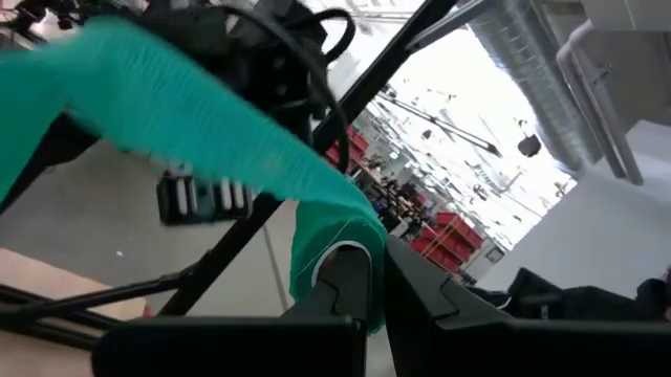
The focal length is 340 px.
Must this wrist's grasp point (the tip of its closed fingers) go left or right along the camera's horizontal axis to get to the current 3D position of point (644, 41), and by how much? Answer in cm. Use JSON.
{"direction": "right", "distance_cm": 176.0}

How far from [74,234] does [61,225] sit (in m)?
0.079

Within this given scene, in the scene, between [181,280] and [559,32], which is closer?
[181,280]

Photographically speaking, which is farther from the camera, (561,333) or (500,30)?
(500,30)

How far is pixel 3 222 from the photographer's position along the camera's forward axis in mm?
1617

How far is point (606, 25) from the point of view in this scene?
151.1cm

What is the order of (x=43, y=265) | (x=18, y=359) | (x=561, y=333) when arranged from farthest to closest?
(x=43, y=265)
(x=18, y=359)
(x=561, y=333)

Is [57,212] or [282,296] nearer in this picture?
[57,212]

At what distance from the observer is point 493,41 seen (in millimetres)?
2516

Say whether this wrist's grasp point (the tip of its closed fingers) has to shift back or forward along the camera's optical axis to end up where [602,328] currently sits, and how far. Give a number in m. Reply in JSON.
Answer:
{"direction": "back", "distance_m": 0.075}

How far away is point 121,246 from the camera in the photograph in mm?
2014

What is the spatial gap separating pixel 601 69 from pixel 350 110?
6.962 feet

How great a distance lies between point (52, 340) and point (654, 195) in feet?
10.674

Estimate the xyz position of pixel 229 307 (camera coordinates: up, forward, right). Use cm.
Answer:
(-77.8, 226.4, -72.7)

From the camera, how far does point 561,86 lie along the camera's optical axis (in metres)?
2.672

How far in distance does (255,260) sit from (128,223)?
3.561ft

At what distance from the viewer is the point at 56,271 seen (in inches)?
27.59

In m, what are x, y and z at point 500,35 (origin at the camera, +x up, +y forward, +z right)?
(1.138, 2.449, 1.186)

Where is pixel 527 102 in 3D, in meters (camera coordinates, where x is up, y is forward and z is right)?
(0.764, 2.884, 1.629)

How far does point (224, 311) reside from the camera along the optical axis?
7.223 ft

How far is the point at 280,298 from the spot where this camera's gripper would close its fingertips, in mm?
2844

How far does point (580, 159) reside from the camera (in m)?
3.097

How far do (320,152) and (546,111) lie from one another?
294.3cm

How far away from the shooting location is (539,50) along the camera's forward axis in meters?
2.500

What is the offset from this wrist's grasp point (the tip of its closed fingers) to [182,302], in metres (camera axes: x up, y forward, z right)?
(-0.195, 0.540, -0.308)

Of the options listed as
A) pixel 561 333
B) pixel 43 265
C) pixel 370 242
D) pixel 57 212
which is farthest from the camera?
pixel 57 212

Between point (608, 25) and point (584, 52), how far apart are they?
397mm
